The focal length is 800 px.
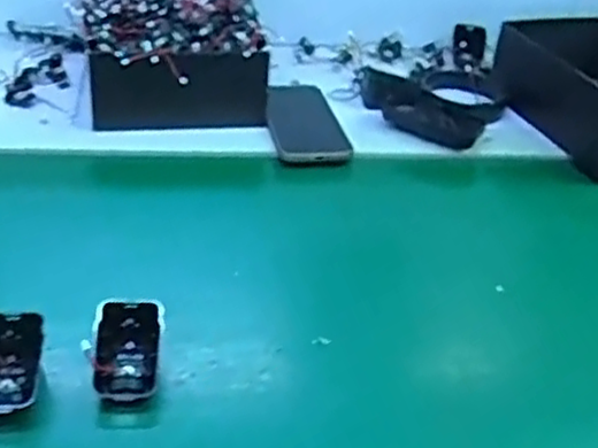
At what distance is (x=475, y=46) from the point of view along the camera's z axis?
3.451ft

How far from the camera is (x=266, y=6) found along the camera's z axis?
1.12 meters

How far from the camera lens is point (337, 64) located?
1.01m

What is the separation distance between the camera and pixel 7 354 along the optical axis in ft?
1.72

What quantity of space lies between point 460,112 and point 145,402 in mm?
507

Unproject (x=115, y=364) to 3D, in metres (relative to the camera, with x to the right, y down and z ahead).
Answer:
(-0.124, 0.095, 0.539)

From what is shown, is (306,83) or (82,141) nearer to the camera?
(82,141)

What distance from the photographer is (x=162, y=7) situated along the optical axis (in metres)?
0.84

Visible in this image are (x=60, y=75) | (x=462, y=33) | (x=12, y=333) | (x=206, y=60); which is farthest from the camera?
(x=462, y=33)

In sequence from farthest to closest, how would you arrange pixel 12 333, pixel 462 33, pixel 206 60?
pixel 462 33, pixel 206 60, pixel 12 333

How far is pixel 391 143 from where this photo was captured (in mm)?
829

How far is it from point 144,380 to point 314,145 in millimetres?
366

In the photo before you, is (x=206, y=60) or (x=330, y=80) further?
(x=330, y=80)

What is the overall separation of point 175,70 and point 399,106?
0.26 m

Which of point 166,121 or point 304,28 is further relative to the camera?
point 304,28

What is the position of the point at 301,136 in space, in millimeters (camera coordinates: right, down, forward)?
(3, -92, 835)

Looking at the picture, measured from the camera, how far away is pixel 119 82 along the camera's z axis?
76.4 centimetres

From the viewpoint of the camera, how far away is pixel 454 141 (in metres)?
0.84

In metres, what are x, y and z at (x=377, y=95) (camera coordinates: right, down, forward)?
(0.088, -0.144, 0.896)

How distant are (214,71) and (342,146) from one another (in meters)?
0.15

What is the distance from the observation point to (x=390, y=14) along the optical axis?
1113 mm

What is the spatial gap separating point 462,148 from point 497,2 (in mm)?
342

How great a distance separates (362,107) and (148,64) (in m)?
0.26
